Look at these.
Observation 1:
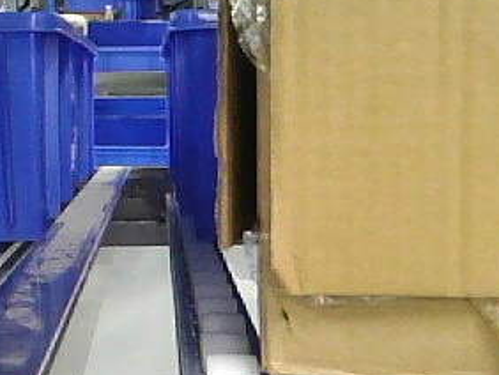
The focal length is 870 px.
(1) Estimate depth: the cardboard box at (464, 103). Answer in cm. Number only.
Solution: 32.8
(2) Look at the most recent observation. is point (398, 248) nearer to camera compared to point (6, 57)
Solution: Yes.
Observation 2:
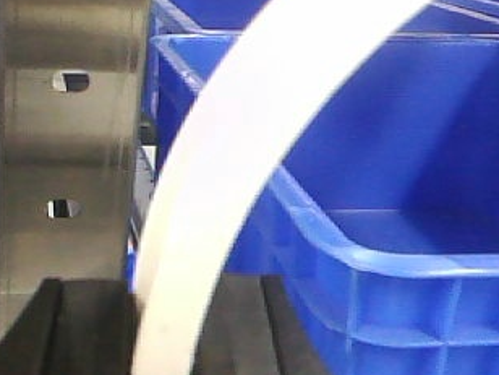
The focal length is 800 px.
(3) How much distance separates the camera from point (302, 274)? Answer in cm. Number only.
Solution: 31.9
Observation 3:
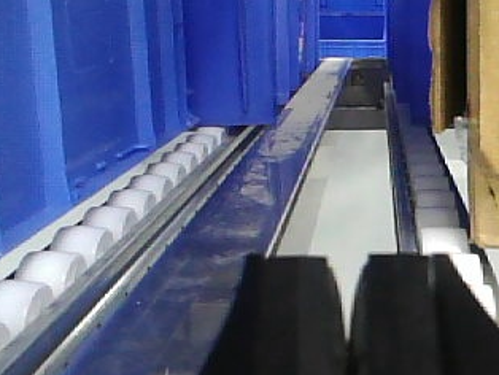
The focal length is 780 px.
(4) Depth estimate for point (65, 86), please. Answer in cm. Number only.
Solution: 39.3
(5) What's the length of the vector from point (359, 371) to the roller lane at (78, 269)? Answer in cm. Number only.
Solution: 28.3
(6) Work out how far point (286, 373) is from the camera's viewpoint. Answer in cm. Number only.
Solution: 8.6
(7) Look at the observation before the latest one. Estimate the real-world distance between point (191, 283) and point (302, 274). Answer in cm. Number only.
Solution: 22.5
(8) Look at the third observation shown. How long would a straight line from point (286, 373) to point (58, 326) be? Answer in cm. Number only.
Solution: 23.8
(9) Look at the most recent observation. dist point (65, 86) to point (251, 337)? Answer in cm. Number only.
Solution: 32.0
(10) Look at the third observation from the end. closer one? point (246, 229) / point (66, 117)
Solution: point (246, 229)
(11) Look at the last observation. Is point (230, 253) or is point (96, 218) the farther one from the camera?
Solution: point (96, 218)
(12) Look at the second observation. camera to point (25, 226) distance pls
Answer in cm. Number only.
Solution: 27.0
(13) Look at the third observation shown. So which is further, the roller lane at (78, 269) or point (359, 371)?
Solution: roller lane at (78, 269)
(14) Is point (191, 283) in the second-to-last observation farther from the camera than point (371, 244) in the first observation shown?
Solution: No.
